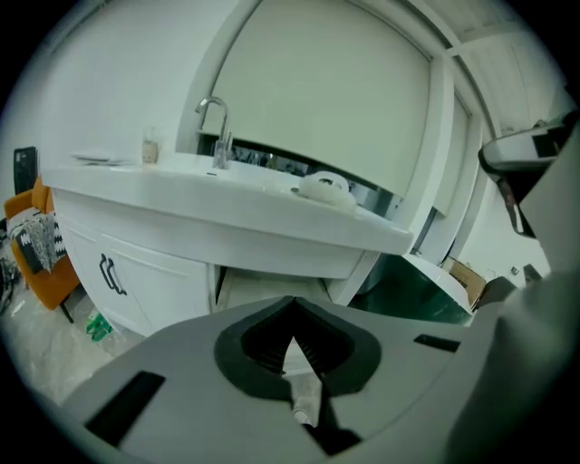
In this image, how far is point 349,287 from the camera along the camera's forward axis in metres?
0.29

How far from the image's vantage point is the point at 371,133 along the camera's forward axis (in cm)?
67.3

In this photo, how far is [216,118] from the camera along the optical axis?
541 millimetres

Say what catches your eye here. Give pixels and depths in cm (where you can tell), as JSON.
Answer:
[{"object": "drawer", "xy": [265, 291]}, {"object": "tap", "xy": [220, 152], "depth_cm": 42.8}, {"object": "orange chair", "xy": [54, 285]}]

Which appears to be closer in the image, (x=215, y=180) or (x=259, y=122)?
(x=215, y=180)

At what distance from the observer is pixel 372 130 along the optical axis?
666mm

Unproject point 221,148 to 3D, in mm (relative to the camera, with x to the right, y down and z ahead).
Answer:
(-253, -302, 423)

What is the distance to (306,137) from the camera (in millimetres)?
656

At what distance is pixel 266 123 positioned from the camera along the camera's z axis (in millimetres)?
599

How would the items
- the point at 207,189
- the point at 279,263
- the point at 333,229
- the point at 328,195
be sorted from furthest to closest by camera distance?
the point at 328,195 → the point at 279,263 → the point at 333,229 → the point at 207,189

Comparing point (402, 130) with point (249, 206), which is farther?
point (402, 130)

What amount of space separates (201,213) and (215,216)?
1.8 cm

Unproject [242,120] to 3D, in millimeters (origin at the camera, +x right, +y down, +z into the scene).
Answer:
(-251, -574, 571)

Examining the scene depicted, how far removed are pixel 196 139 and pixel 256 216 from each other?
0.77 meters

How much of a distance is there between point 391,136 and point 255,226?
1087mm

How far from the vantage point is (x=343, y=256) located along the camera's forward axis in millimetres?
246

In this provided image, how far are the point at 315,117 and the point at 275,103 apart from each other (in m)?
0.23

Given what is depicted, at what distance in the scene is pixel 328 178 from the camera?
403 millimetres
